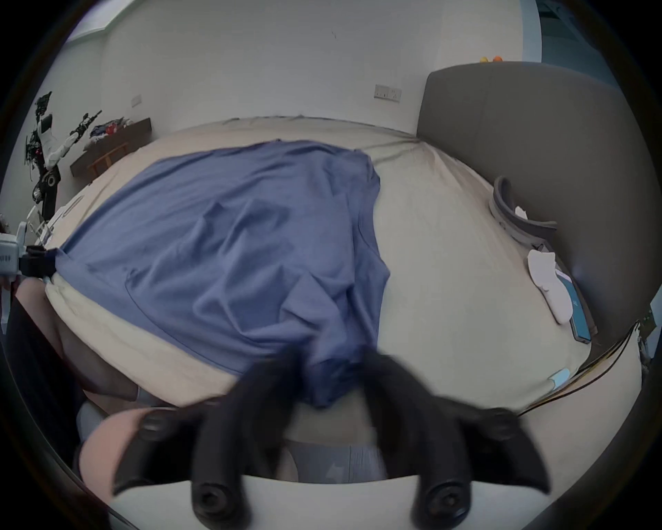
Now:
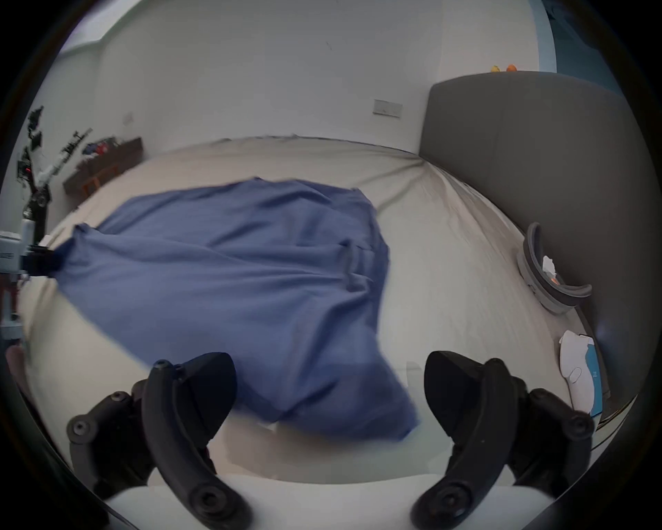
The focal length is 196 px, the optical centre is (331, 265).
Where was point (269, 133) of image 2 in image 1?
[276, 114]
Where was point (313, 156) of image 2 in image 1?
[321, 131]
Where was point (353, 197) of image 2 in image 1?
[356, 152]
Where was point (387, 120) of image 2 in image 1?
[387, 103]
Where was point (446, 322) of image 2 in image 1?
[422, 218]
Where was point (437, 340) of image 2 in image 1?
[415, 224]
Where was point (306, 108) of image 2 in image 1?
[311, 91]
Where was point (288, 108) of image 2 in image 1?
[294, 91]
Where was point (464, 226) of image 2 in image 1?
[444, 180]
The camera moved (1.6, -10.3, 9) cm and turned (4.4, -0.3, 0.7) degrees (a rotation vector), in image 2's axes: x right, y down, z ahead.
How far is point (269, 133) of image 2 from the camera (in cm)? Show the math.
Same point in image 1: (276, 114)
Lens distortion: too large to triangulate
Depth ≈ 104.2 cm
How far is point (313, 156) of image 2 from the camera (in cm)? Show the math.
Same point in image 1: (321, 131)
Lens distortion: too large to triangulate
Depth ≈ 58.1 cm
